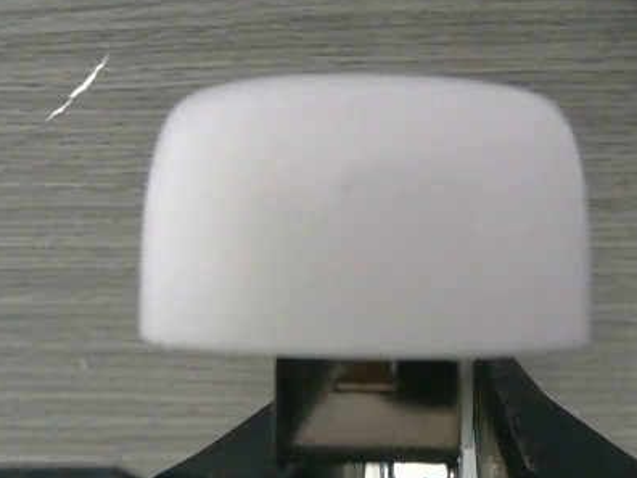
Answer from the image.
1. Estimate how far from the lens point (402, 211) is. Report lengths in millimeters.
68
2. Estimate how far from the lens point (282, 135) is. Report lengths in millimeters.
72
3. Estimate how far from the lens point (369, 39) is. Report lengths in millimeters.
183
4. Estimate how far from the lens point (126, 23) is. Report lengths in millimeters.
201
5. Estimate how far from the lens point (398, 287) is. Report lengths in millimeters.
68
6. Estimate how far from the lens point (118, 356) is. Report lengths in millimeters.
217
